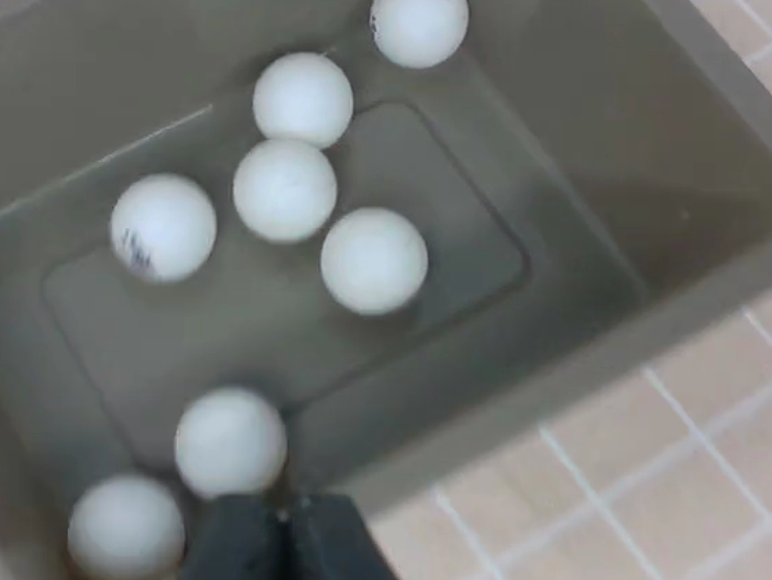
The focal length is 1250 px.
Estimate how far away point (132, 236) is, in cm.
47.6
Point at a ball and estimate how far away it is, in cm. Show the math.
Position in the image: (419, 21)
Edges: (371, 17), (468, 17)
Apparent span = 468 − 371 = 97 px
Real span ≈ 3.9 cm
Depth = focal length × real span ÷ apparent span = 1250 × 3.9 ÷ 97 = 50.3 cm
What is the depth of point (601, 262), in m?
0.502
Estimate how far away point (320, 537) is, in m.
0.104
